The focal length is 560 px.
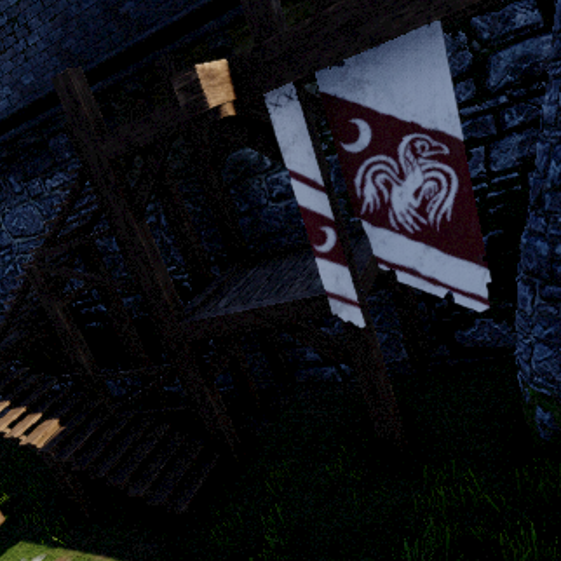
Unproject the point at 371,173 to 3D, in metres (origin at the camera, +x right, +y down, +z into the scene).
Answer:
(0.83, -0.98, 5.80)

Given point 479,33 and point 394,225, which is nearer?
point 394,225

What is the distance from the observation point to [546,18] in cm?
940

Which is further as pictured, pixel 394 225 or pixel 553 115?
pixel 553 115

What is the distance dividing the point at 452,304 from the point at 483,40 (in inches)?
174

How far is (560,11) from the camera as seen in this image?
22.9ft

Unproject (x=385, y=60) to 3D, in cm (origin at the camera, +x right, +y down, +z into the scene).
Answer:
(87, -187, 543)

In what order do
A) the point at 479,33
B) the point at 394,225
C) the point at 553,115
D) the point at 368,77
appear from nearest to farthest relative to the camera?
the point at 368,77 → the point at 394,225 → the point at 553,115 → the point at 479,33

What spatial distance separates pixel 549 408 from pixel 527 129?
4710 mm

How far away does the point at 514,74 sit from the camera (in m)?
9.75

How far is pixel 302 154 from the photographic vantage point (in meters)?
5.76

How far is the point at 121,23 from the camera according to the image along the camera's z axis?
35.5ft

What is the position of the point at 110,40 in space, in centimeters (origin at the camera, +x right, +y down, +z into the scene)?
(-329, -441, 1100)

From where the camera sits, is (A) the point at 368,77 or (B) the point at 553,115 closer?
(A) the point at 368,77

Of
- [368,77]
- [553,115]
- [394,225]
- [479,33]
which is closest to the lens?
[368,77]

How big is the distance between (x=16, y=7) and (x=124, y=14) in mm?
2478

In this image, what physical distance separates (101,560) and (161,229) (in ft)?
23.8

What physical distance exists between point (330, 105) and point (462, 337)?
7195 millimetres

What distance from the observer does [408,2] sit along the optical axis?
4.81m

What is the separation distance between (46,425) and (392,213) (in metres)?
7.56

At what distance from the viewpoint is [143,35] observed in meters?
10.7

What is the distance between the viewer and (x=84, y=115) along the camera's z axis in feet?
26.9

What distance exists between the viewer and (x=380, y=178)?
579cm
